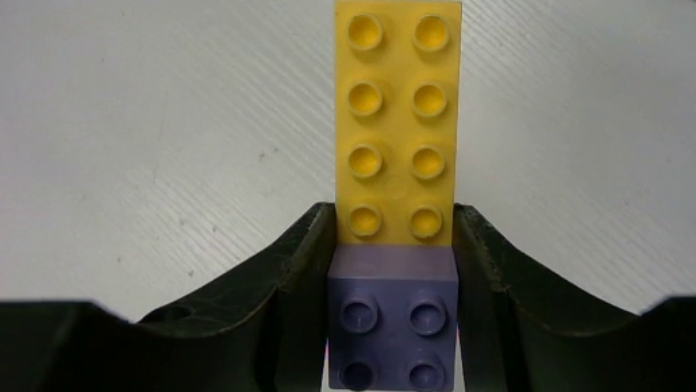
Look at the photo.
Input: What would you say the width of the yellow brick at pixel x=395, y=47 is?
Output: about 3.0 cm
Input: So how long's the yellow brick at pixel x=395, y=47?
Output: about 6.1 cm
Input: gripper aperture needed for the lilac brick at pixel x=392, y=292?
Output: about 3.0 cm
